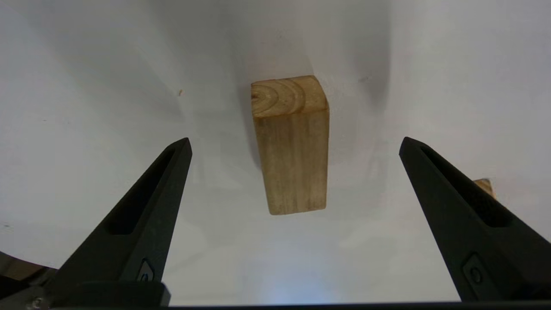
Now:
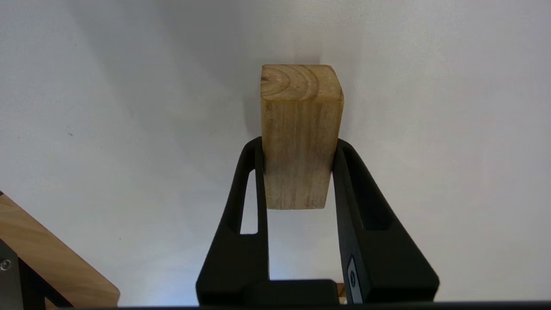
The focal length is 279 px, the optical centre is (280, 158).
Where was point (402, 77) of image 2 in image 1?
[376, 281]
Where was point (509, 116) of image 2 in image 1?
[441, 281]
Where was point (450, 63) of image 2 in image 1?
[399, 274]
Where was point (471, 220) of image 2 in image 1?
out of view
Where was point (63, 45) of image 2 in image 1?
[224, 296]
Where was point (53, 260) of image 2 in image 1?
out of view
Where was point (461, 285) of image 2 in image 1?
out of view
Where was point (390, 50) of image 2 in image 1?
[367, 276]
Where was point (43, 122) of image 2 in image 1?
out of view
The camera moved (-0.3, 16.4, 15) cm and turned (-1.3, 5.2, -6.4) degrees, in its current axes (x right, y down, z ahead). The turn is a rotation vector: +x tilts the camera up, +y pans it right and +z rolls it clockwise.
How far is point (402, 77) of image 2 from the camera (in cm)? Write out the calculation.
In image 1: (376, 281)
Lens distortion: small
With the camera's turn undone = (376, 281) rotated by (1.3, -5.2, 6.4) degrees = (334, 279)
Disparity in y = 279 - 77 = 202 px
Pixels from centre = 279 - 158 = 121 px
Depth = (focal length * move down - pixels from centre * move ahead) / disparity = (279 * 16.4 - 121 * 15) / 202 = (4575.6 - 1815) / 202 = 2760.6 / 202 = 13.7 cm
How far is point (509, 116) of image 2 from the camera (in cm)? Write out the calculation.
In image 1: (441, 281)
Lens distortion: small
With the camera's turn undone = (441, 281) rotated by (1.3, -5.2, 6.4) degrees = (394, 283)
Disparity in y = 283 - 116 = 167 px
Pixels from centre = 283 - 158 = 125 px
Depth = (focal length * move down - pixels from centre * move ahead) / disparity = (279 * 16.4 - 125 * 15) / 167 = (4575.6 - 1875) / 167 = 2700.6 / 167 = 16.2 cm
